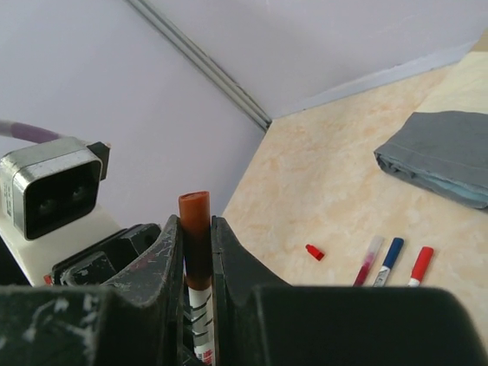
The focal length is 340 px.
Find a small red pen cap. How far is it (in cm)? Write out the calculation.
Position in the image: (425, 256)
Edges: (415, 278), (428, 247)
Span in pixels = √((428 - 415)² + (278 - 247)²) = 34 px
Real span ≈ 4.0 cm
Distance = focal length · real span / span in pixels = 340 · 4.0 / 34 = 40.0 cm
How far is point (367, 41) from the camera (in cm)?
62.6
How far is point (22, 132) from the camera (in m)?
0.191
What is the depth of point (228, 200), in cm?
91.6
